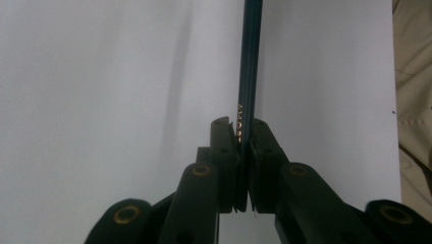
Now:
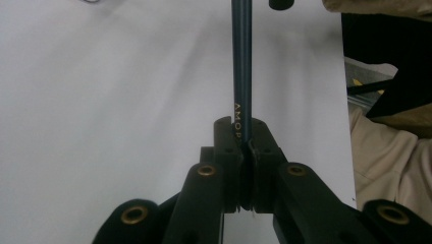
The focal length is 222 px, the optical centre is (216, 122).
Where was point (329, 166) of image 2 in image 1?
[364, 76]
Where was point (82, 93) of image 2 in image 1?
[51, 48]
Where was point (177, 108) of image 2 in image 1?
[169, 41]
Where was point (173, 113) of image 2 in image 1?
[165, 49]
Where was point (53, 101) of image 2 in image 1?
[23, 65]
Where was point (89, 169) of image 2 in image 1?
[90, 135]
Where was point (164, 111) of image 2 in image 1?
[154, 48]
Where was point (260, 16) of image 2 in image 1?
out of view
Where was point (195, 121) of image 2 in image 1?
[193, 53]
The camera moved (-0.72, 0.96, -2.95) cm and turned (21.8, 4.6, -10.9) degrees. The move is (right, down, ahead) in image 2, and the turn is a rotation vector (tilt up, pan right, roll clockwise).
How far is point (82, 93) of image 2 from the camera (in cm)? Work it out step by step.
Same point in image 1: (51, 48)
Lens distortion: small
Without the rotation = (51, 48) rotated by (-21.8, -4.6, 10.9) degrees = (45, 102)
Parallax in x = 45 − 82 = -37 px
Pixels from centre = 45 − 216 = -171 px
Depth = (focal length × move right − pixels from centre × move ahead) ÷ parallax = (222 × (-0.72) − (-171) × (-2.95)) ÷ (-37) = (-159.84 − 504.45) ÷ (-37) = -664.29 ÷ (-37) = 18.0 cm
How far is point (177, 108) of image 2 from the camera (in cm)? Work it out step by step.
Same point in image 1: (169, 41)
Lens distortion: small
Without the rotation = (169, 41) rotated by (-21.8, -4.6, 10.9) degrees = (161, 119)
Parallax in x = 161 − 177 = -16 px
Pixels from centre = 161 − 216 = -55 px
Depth = (focal length × move right − pixels from centre × move ahead) ÷ parallax = (222 × (-0.72) − (-55) × (-2.95)) ÷ (-16) = (-159.84 − 162.25) ÷ (-16) = -322.09 ÷ (-16) = 20.1 cm
